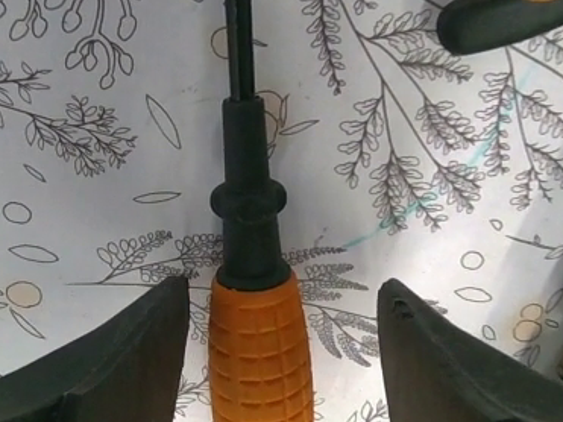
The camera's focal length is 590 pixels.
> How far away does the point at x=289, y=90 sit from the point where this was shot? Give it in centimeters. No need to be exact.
13 centimeters
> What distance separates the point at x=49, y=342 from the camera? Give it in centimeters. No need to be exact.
16 centimeters
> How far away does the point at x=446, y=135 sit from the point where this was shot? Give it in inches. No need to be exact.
6 inches
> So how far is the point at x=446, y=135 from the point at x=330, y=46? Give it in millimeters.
37 millimeters
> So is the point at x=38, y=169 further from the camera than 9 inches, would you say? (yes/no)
No
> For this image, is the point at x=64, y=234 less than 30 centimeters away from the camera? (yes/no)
Yes
